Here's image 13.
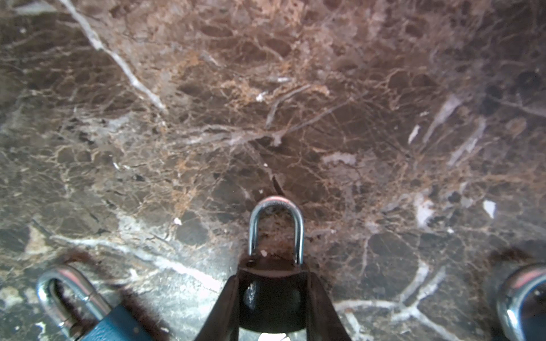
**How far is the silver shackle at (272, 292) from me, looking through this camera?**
8.3 cm

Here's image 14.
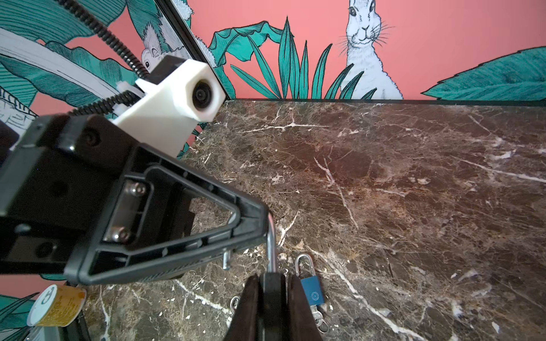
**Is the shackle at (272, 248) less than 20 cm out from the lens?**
Yep

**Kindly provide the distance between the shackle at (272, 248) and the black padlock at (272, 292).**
1.7 cm

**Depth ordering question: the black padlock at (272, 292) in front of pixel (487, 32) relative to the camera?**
Yep

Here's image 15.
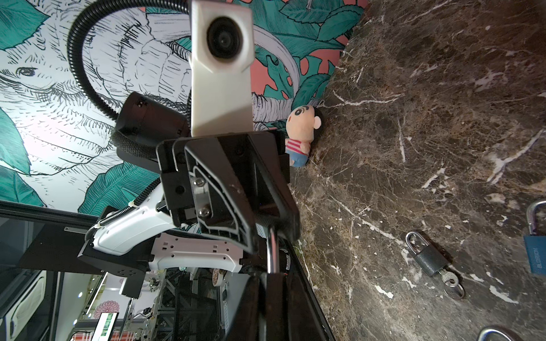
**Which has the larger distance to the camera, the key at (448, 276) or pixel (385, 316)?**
Pixel (385, 316)

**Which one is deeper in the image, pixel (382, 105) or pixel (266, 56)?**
Pixel (266, 56)

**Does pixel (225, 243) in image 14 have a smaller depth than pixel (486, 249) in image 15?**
Yep

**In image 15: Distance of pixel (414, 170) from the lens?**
32.3 cm

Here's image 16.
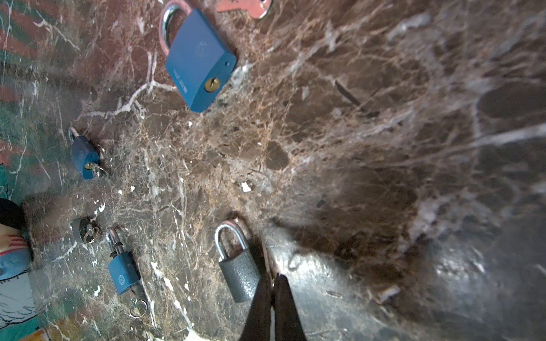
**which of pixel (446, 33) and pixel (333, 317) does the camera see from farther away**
Pixel (333, 317)

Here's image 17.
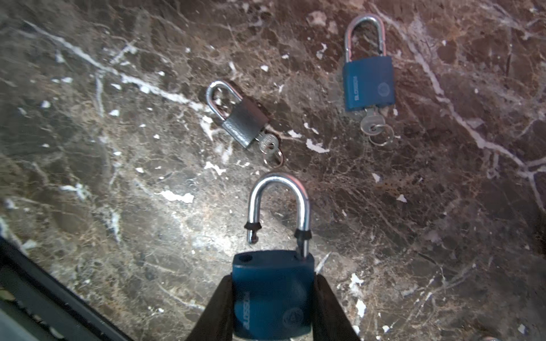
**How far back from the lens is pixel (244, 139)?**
16.1 cm

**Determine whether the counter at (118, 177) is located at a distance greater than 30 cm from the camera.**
Nope

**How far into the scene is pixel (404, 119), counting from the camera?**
16.4 cm

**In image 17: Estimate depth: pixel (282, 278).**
8.1 cm

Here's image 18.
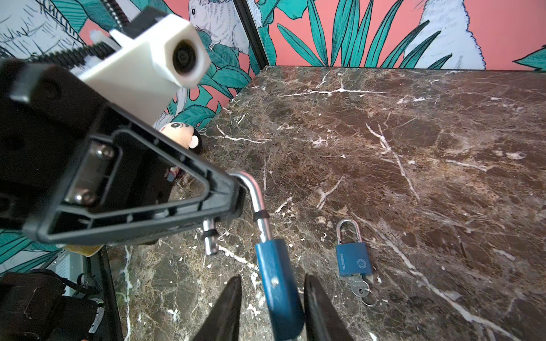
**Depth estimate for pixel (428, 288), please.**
20.6 cm

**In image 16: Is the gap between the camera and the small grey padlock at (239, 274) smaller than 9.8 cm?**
Nope

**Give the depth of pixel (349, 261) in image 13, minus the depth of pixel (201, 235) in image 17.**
-8.4 cm

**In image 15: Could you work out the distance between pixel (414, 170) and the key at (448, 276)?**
15.3 cm

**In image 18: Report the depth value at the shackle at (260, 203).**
9.1 cm

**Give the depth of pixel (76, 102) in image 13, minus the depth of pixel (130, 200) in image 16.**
-11.4 cm

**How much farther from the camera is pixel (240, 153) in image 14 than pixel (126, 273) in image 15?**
14.6 cm

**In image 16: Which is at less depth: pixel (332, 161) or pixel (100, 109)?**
Pixel (332, 161)

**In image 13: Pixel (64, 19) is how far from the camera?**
9.0 cm

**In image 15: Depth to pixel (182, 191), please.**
14.3 cm

